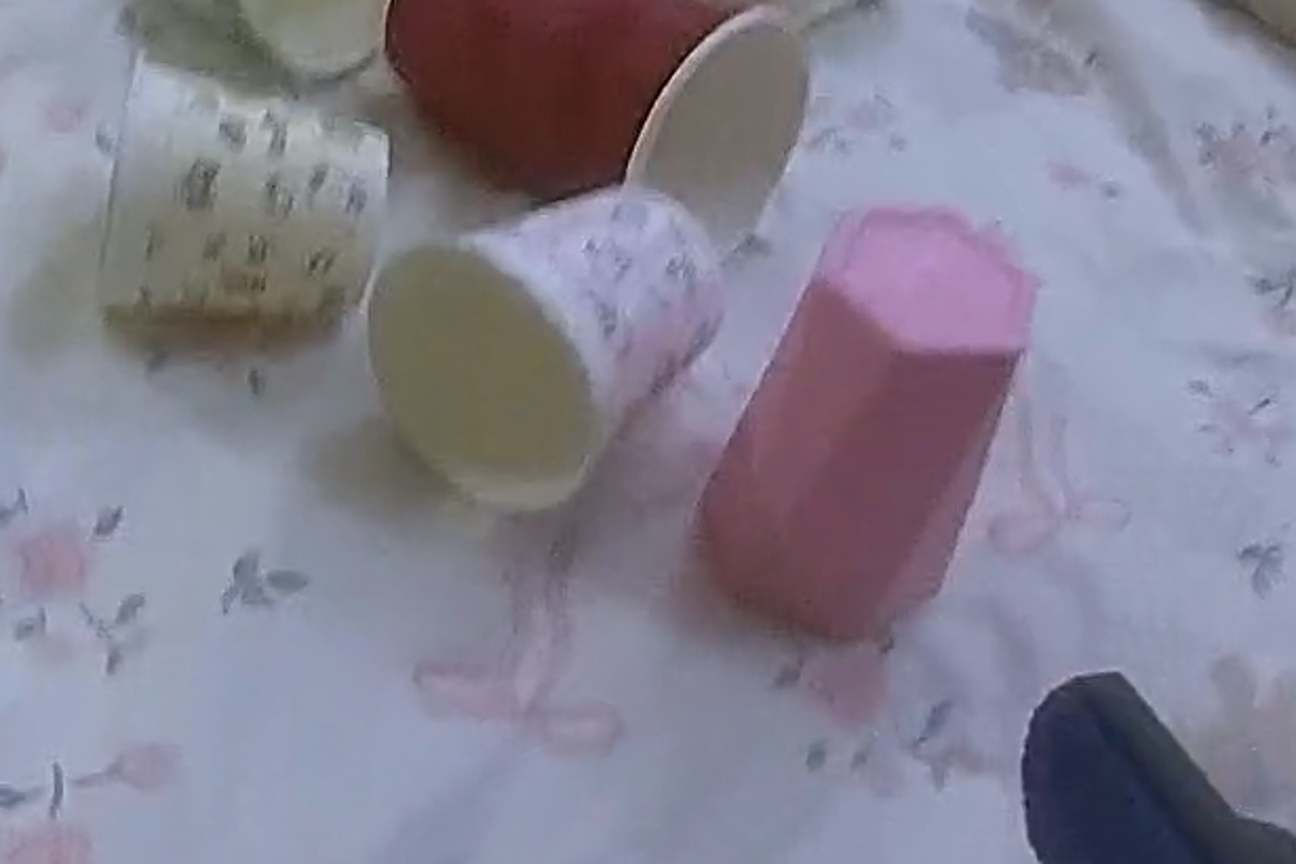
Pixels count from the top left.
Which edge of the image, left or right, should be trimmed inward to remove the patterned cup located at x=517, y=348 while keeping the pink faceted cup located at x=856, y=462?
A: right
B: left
B: left
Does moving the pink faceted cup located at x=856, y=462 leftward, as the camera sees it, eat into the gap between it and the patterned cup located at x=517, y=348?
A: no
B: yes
B: yes
